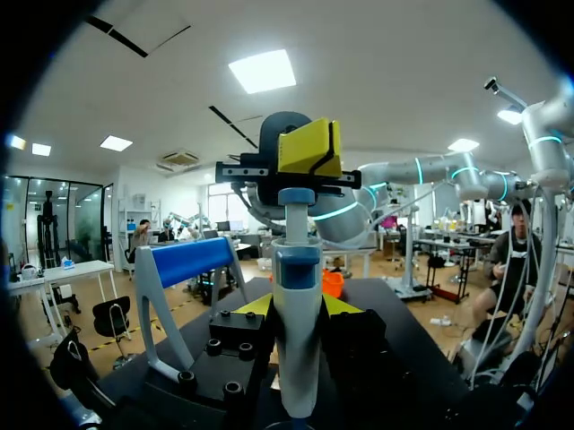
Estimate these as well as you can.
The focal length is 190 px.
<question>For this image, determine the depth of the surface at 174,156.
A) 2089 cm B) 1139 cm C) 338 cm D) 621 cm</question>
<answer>C</answer>
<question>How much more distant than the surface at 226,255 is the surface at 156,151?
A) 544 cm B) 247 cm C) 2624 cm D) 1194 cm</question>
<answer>B</answer>
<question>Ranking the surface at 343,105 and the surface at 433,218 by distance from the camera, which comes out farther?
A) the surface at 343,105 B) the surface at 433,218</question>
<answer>B</answer>
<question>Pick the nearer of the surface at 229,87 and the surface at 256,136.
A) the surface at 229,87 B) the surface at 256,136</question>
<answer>A</answer>
